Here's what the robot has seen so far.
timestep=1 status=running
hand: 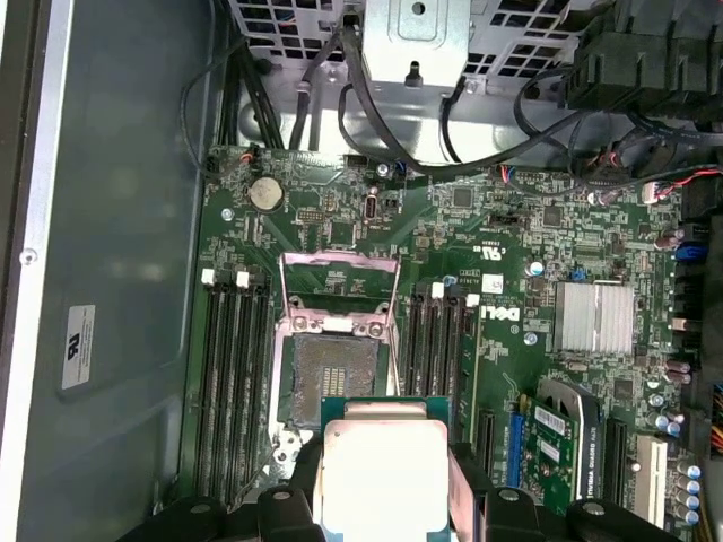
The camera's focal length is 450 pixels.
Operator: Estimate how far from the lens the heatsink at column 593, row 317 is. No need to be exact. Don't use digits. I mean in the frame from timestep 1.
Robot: Twenty-seven centimetres
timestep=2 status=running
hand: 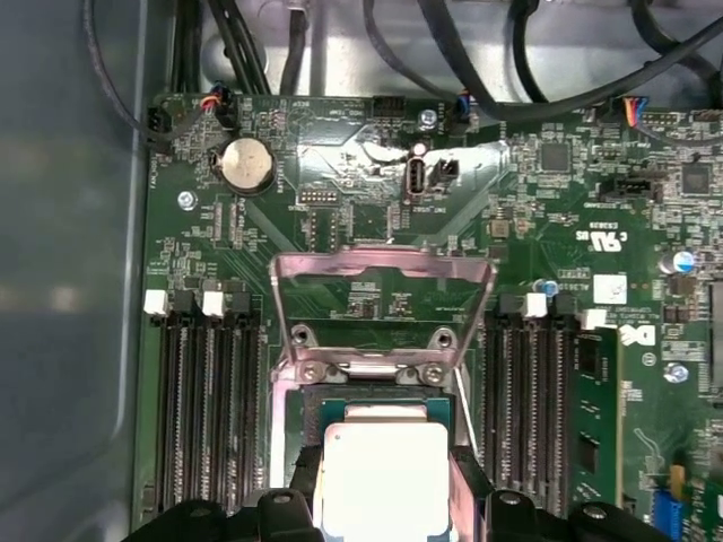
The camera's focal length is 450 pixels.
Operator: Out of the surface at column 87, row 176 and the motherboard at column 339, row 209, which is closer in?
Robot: The surface at column 87, row 176
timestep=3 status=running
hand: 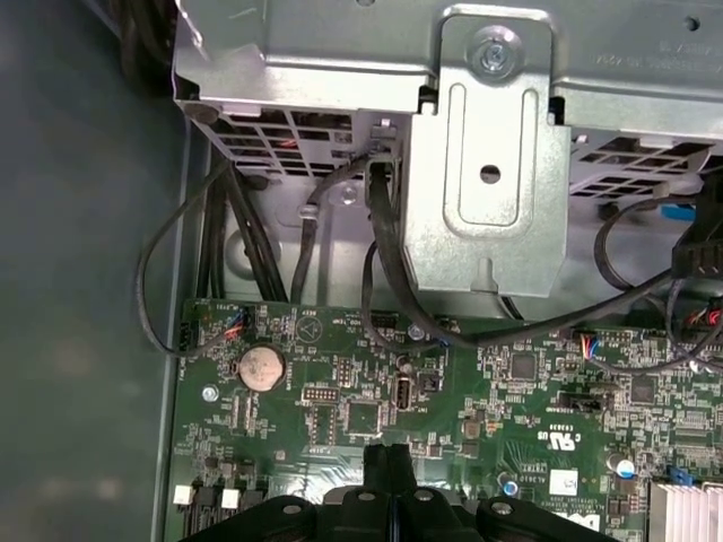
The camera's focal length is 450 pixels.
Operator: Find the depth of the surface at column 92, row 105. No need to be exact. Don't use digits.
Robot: Fourteen centimetres
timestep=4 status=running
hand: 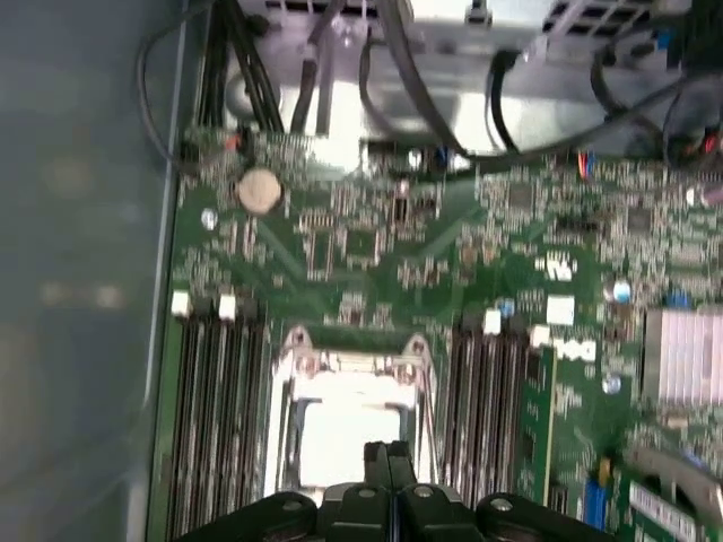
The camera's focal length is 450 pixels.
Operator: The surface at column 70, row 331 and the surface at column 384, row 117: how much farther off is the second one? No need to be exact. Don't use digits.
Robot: Eight centimetres
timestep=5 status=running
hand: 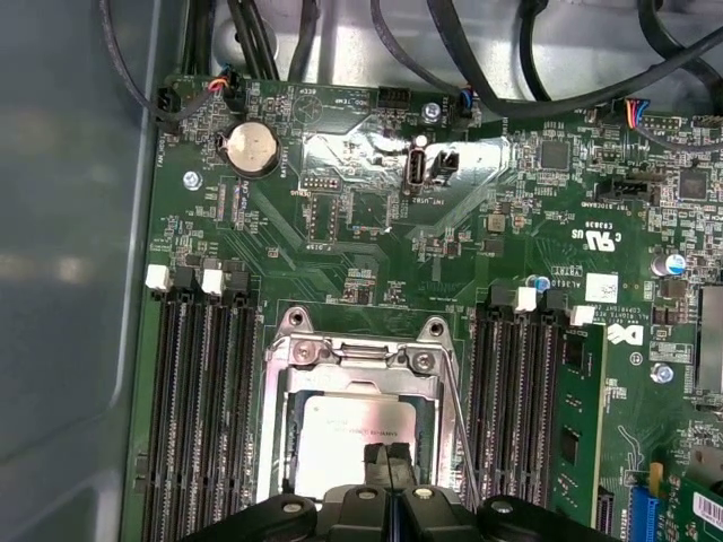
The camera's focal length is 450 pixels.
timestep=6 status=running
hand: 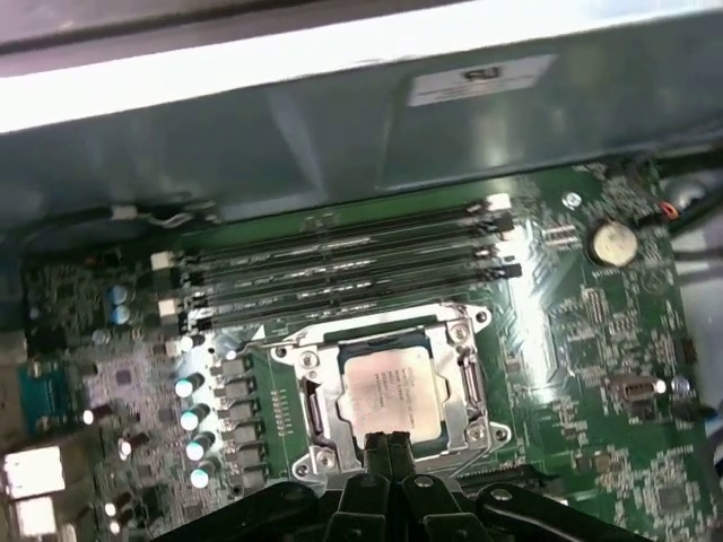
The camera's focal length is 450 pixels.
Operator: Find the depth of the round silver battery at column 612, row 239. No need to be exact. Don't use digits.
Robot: Twenty-one centimetres
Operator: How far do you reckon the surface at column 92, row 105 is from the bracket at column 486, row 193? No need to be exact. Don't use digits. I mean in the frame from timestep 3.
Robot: Twelve centimetres
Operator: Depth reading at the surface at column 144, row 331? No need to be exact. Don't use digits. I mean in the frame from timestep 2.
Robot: Seventeen centimetres
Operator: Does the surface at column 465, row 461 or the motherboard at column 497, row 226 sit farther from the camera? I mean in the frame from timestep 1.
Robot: The motherboard at column 497, row 226
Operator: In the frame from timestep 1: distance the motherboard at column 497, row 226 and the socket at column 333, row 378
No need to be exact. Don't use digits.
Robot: Fourteen centimetres
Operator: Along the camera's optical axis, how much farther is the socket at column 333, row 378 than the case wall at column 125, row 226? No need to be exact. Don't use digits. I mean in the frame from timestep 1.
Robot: Eight centimetres
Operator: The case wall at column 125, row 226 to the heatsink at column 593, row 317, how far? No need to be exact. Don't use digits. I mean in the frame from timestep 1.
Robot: Twenty-six centimetres
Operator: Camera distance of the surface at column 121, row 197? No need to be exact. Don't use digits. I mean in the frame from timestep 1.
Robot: Eighteen centimetres
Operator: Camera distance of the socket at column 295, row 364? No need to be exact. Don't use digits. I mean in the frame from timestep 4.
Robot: Twenty-one centimetres
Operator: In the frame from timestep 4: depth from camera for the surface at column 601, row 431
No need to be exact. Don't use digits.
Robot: Twenty-one centimetres
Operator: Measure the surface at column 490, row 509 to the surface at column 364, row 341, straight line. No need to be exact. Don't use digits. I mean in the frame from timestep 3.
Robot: Eleven centimetres
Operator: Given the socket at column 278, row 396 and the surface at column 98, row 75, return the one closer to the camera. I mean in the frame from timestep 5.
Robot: The surface at column 98, row 75
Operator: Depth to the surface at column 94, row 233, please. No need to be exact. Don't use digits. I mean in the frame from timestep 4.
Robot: Fifteen centimetres
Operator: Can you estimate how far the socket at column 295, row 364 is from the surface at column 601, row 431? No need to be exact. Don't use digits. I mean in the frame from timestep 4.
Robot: Fifteen centimetres
